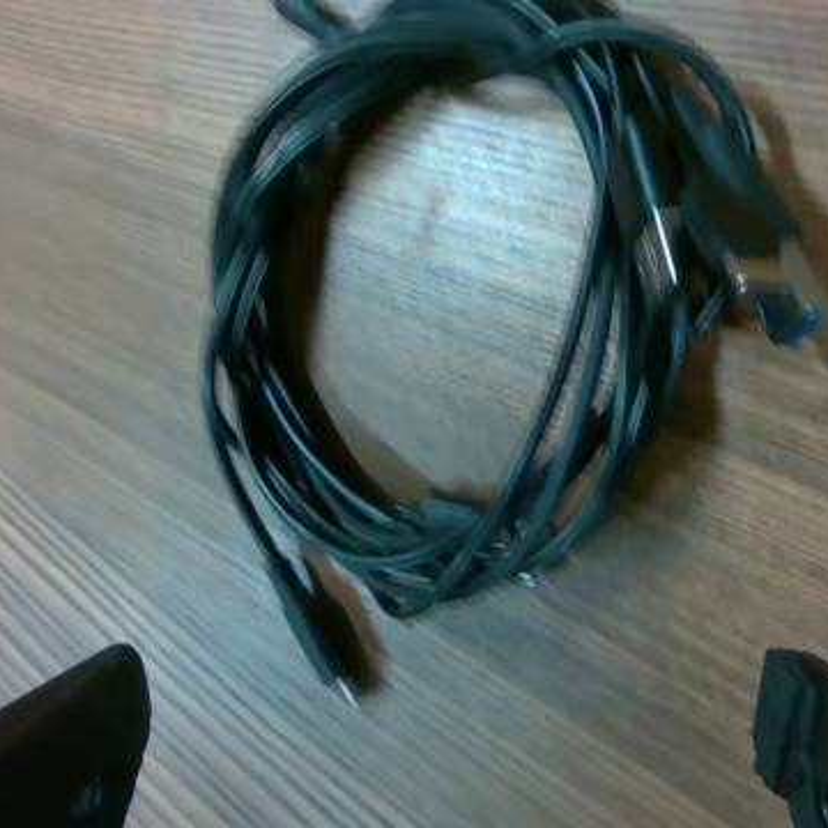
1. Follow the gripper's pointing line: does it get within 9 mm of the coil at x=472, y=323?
nope
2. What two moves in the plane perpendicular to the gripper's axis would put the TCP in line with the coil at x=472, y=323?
1 mm right / 20 mm up
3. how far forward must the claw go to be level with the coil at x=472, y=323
87 mm
